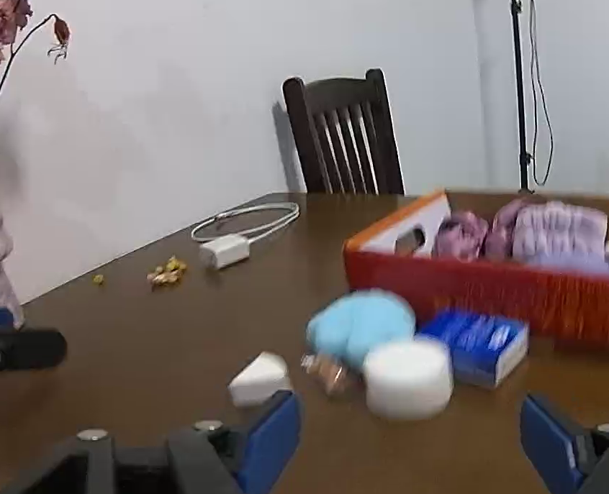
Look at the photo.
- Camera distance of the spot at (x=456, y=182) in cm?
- 189 centimeters.
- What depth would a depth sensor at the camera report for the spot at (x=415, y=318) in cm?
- 45 centimeters.
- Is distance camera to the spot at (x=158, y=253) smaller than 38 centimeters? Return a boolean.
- False
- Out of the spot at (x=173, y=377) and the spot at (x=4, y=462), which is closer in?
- The spot at (x=4, y=462).
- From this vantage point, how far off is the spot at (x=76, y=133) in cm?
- 78 centimeters.
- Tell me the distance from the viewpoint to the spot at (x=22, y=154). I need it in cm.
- 71 centimeters.
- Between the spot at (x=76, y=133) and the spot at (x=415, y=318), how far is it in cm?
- 61 centimeters.
